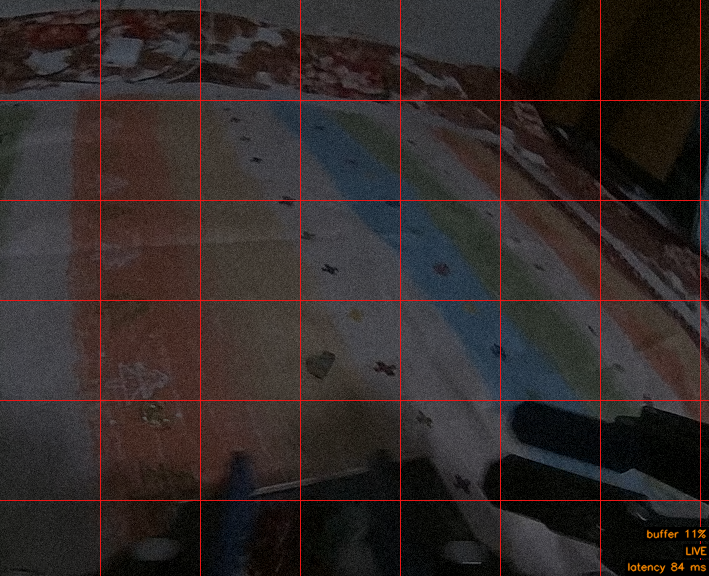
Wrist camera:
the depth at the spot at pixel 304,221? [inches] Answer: About 19.1 inches
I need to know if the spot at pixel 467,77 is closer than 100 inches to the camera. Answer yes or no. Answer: Yes
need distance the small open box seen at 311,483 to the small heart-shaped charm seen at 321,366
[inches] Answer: About 5.7 inches
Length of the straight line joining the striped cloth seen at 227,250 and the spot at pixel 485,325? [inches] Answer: About 10.3 inches
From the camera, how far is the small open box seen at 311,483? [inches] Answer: About 7.8 inches
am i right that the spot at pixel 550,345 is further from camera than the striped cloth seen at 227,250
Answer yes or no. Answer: Yes
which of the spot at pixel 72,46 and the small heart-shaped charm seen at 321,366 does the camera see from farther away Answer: The spot at pixel 72,46
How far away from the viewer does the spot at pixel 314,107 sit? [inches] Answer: About 30.9 inches
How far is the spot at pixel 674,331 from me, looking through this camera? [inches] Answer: About 25.0 inches
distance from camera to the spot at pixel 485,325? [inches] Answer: About 17.9 inches
